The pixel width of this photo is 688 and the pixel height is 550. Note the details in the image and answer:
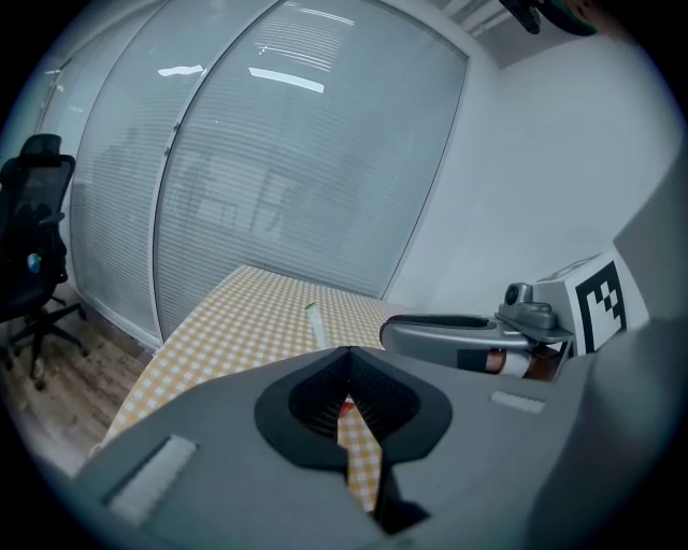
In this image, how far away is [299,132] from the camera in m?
0.456

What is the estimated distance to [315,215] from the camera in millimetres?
569

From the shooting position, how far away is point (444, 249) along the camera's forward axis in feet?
2.332

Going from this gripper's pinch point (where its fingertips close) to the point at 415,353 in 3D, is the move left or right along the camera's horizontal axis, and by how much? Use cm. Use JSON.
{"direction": "right", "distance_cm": 4.2}

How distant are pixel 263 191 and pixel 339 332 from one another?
0.526 m

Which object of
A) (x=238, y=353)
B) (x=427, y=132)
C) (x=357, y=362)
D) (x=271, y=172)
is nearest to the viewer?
(x=357, y=362)

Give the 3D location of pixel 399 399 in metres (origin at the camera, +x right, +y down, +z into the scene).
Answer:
(0.024, 0.057, 0.060)

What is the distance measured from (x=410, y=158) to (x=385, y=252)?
1.362 feet

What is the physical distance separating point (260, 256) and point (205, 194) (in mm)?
317

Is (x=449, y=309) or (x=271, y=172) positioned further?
(x=449, y=309)

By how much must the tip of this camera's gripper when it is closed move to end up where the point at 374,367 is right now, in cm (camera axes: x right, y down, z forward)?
(0.7, -0.4, -3.4)

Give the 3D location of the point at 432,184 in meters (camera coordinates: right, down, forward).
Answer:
(0.382, -0.389, 0.612)

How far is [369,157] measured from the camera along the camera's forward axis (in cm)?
53.4

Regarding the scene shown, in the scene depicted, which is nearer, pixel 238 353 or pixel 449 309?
pixel 238 353

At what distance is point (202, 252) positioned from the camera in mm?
514

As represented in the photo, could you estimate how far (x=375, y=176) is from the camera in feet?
1.849

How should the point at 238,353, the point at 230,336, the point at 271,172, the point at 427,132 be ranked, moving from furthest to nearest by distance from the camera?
the point at 427,132 → the point at 271,172 → the point at 230,336 → the point at 238,353

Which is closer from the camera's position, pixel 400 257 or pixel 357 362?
pixel 357 362

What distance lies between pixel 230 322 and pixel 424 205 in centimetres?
77.7

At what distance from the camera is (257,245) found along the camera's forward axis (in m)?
0.557

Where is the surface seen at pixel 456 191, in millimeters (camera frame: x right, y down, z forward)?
(515, -376, 624)

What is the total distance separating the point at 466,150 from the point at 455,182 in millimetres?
191

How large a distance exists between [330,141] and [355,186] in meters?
0.191

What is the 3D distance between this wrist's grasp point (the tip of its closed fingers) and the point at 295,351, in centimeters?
21.6

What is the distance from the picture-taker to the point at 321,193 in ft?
1.800

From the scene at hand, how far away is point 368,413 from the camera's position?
78 mm

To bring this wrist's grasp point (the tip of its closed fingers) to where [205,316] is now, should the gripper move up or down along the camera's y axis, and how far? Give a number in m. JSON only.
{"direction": "down", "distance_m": 0.031}
